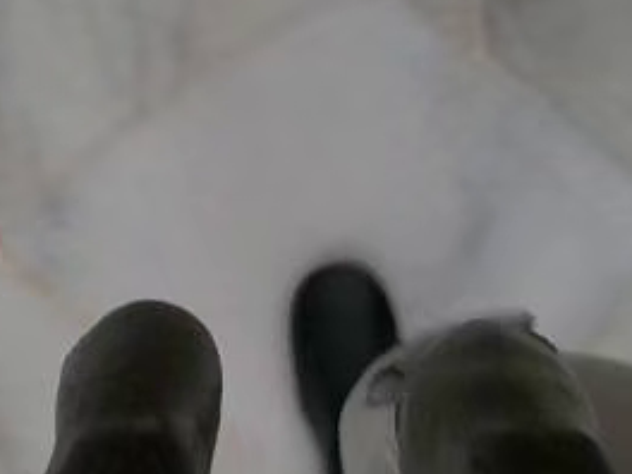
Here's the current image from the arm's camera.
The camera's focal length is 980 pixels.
What's the range from the camera to the surface at (202, 87)? Give it in cm. Digits only. 62.9
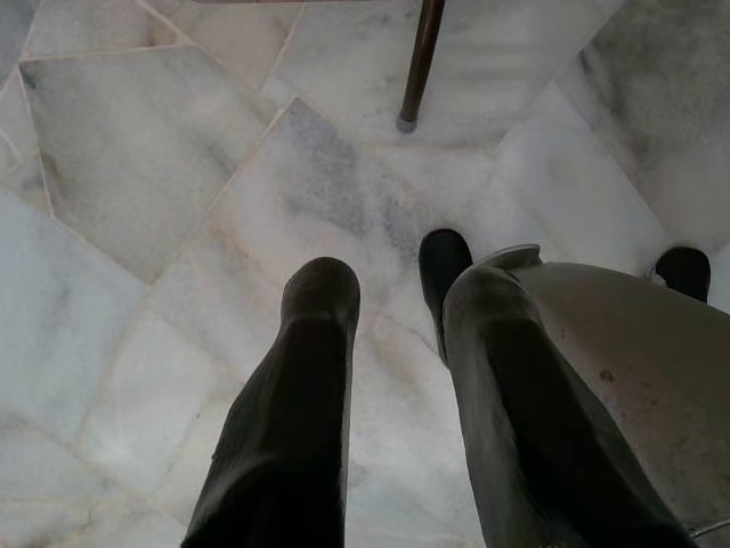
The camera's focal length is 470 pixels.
What's the range from the camera to the surface at (334, 143)? Give it in cm. Digits only. 61.5
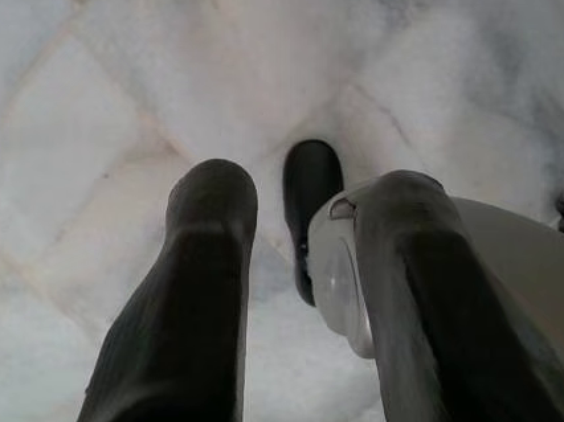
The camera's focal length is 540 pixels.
What's the range from the camera to the surface at (393, 45)? Give it in cm. Digits only. 60.9
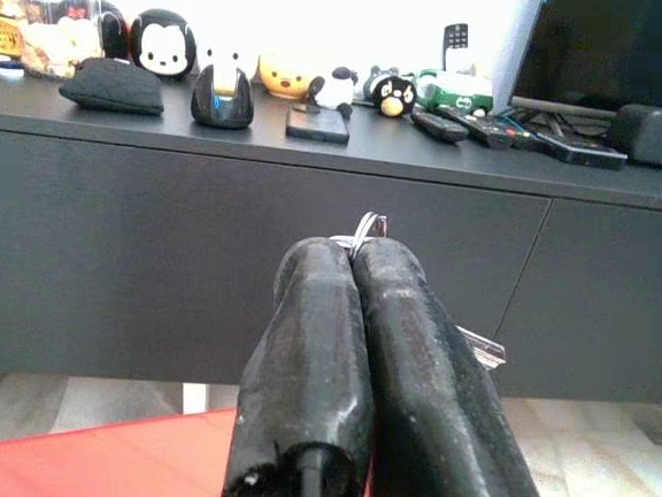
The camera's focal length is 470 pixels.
What's the range from the camera to the surface at (298, 16)? Give it in cm. Digits only. 83.3
